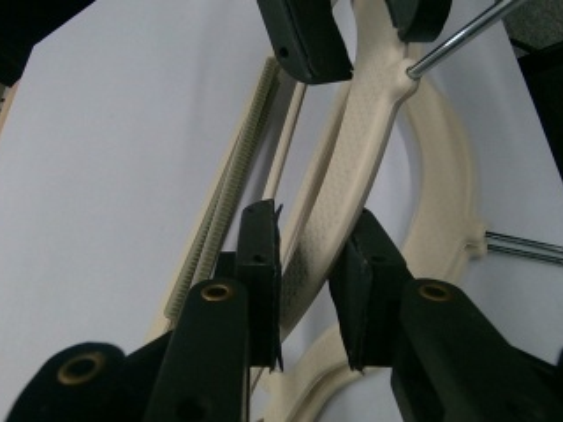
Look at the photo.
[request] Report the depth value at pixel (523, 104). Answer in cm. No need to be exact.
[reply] It's 15 cm away.
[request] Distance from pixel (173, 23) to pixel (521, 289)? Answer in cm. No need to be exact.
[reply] Close to 33 cm.
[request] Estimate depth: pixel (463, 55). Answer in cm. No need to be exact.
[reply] Roughly 17 cm.
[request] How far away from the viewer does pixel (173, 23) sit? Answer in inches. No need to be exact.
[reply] The camera is 13 in from pixel (173, 23).
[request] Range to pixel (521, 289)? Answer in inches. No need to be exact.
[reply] Close to 5 in.
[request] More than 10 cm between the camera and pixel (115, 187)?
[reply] yes
